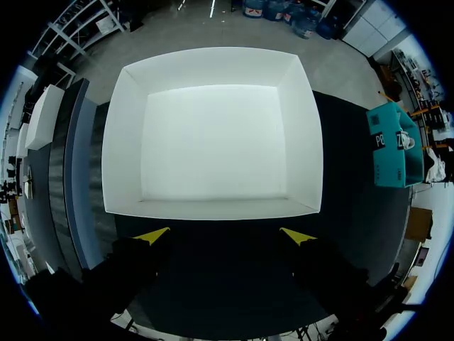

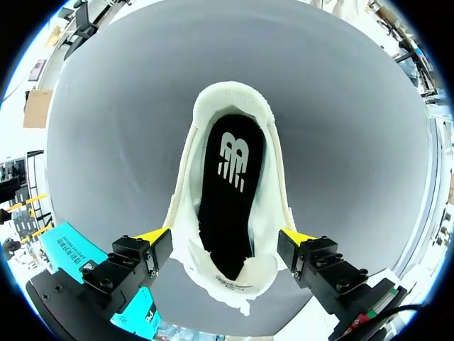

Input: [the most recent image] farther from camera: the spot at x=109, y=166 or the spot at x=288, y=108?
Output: The spot at x=109, y=166
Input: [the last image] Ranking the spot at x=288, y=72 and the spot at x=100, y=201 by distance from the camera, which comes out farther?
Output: The spot at x=100, y=201
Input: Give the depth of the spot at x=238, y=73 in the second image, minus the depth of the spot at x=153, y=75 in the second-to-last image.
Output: -0.092 meters
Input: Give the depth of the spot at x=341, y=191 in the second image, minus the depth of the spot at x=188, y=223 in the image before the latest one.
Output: -0.165 meters
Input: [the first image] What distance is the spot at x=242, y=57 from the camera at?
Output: 0.237 meters
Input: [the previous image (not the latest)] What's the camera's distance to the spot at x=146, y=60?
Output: 0.212 meters
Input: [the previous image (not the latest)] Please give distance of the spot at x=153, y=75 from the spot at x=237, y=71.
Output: 0.198 meters
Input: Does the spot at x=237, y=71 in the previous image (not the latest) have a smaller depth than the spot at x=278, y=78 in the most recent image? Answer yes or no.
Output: No
